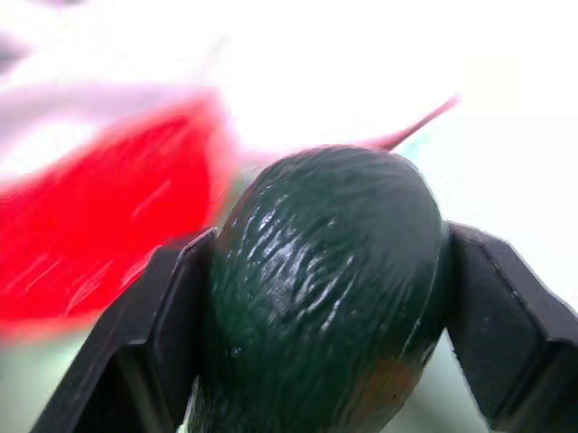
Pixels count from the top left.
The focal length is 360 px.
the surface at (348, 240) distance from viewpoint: 68mm
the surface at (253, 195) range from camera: 79mm
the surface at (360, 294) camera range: 66mm
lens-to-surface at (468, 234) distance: 79mm
